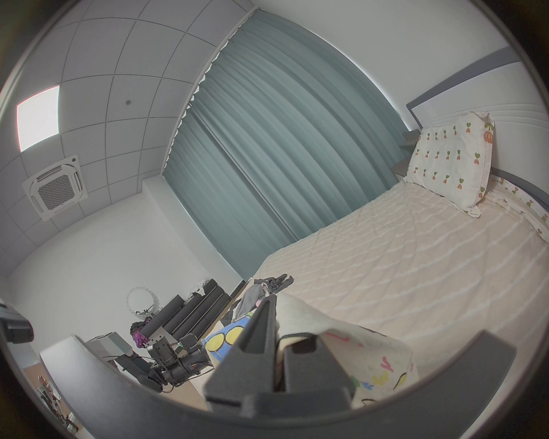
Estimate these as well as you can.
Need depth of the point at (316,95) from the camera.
Roughly 111.6 cm from the viewpoint.
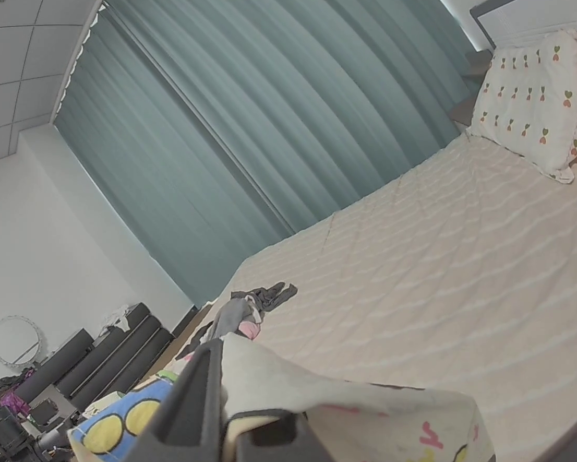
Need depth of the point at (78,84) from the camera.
Roughly 190.5 cm from the viewpoint.
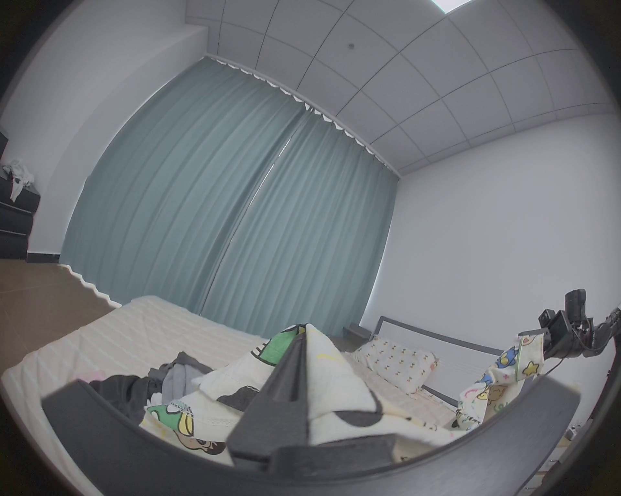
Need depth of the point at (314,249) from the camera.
Roughly 163.9 cm from the viewpoint.
